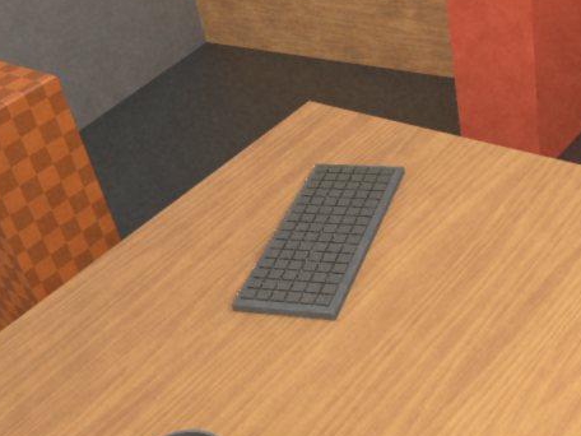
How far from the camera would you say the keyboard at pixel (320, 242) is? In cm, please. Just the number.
116.9

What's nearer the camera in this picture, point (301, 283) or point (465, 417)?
point (465, 417)

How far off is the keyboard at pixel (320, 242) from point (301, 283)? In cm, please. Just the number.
7.8

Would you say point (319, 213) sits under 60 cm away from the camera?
nope

